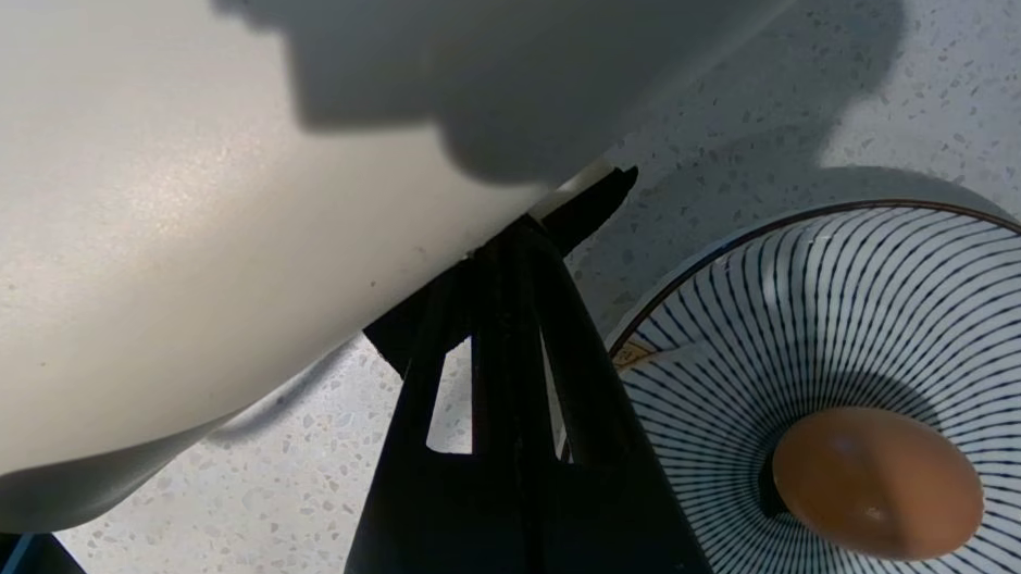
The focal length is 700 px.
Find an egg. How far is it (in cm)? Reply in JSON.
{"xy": [878, 481], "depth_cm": 19.0}
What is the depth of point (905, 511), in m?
0.188
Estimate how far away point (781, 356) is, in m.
0.215
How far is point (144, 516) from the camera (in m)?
0.237
